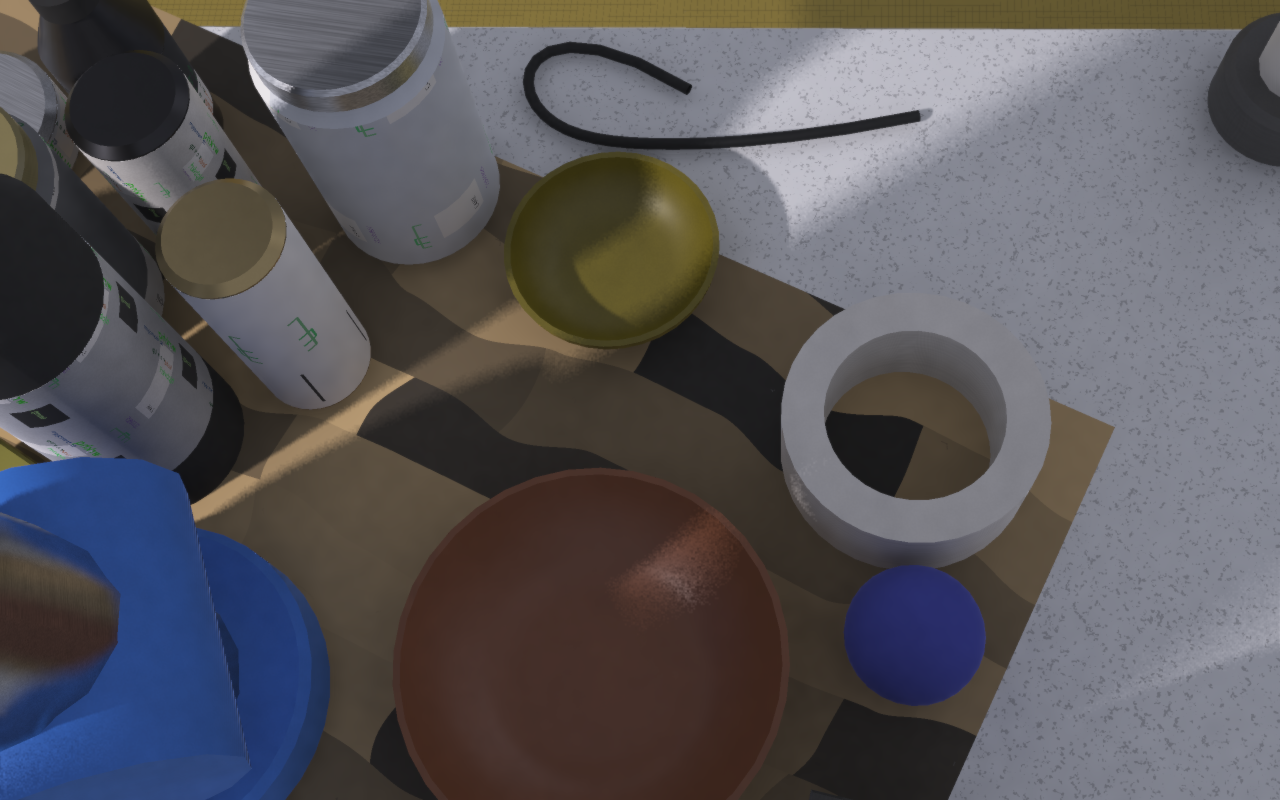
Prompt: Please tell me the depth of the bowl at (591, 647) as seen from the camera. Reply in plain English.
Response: About 610mm from the camera.

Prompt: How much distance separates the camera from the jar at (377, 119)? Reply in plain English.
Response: Roughly 566mm from the viewpoint.

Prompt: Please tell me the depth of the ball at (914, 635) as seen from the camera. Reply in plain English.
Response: Looks like 548mm.

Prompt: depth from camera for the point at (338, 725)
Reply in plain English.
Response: Maybe 612mm.

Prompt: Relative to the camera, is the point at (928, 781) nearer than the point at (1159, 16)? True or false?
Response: true

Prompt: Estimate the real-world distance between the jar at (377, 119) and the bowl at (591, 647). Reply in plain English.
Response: Just about 241mm.

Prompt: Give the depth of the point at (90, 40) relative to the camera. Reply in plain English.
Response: 625mm from the camera.

